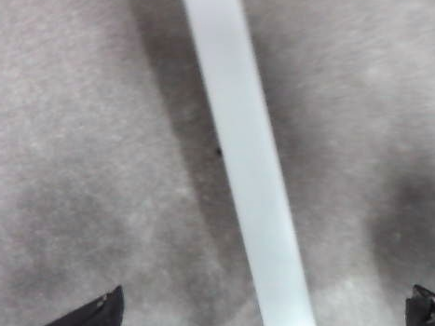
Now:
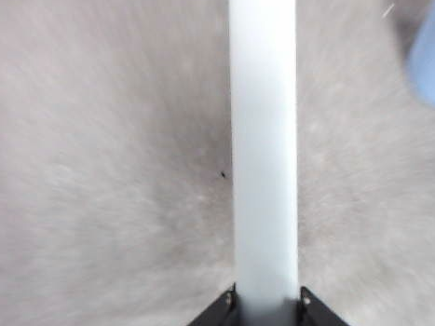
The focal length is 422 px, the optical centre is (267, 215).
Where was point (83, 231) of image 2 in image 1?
out of view
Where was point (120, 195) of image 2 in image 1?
[49, 184]
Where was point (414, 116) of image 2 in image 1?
out of view
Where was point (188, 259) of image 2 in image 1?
[161, 294]
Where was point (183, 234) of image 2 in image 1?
[152, 252]
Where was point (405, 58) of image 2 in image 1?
out of view
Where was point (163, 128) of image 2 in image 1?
[120, 70]
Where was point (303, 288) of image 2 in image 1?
on the gripper
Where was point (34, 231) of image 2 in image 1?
out of view
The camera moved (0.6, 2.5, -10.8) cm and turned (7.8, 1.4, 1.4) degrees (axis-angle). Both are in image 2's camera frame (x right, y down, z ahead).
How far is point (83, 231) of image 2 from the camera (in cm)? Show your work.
Match in image 1: out of view, so can't triangulate
Estimated depth ≈ 26.1 cm
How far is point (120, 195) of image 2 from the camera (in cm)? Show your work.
Match in image 1: (49, 184)
Lens distortion: small
With the camera's turn undone = (49, 184) rotated by (-7.8, -1.4, -1.4) degrees = (36, 247)
Shift in x = 36 - 120 = -84 px
Pixels from centre = 36 - 267 = -231 px
Depth = (focal length * move right - pixels from centre * move ahead) / shift = (422 * 0.6 - (-231) * (-10.8)) / (-84) = (253.2 - 2494.8) / (-84) = -2241.6 / (-84) = 26.7 cm
